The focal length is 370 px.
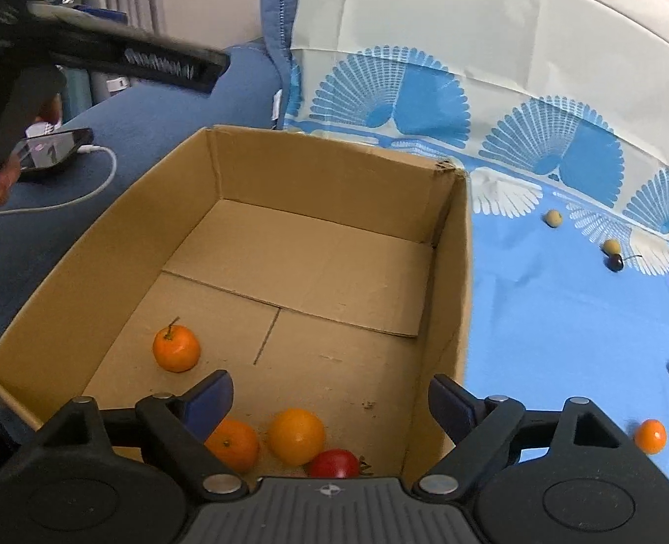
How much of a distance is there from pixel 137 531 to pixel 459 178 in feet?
1.132

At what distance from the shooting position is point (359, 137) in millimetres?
614

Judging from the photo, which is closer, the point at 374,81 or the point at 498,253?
the point at 498,253

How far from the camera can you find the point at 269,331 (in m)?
0.317

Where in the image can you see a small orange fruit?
(650, 435)

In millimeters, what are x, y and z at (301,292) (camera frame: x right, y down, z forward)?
(-31, 19, 347)

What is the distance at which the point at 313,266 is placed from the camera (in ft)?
1.216

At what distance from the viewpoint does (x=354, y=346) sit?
0.308 meters

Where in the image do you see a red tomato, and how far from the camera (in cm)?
(334, 464), 20.9 cm

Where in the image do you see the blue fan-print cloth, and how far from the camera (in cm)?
(556,331), 35.4 cm

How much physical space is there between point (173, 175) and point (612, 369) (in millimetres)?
518

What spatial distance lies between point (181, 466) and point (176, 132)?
16.00 inches

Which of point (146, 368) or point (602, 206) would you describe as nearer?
point (146, 368)

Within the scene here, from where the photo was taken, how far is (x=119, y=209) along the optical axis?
274mm

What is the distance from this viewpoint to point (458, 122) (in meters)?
0.546

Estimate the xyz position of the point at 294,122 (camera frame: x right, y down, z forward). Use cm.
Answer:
(-7.2, -27.0, 62.4)

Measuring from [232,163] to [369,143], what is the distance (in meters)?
0.301

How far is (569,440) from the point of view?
62 mm

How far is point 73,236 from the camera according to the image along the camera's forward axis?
265 mm

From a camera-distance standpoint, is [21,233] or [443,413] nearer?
[443,413]
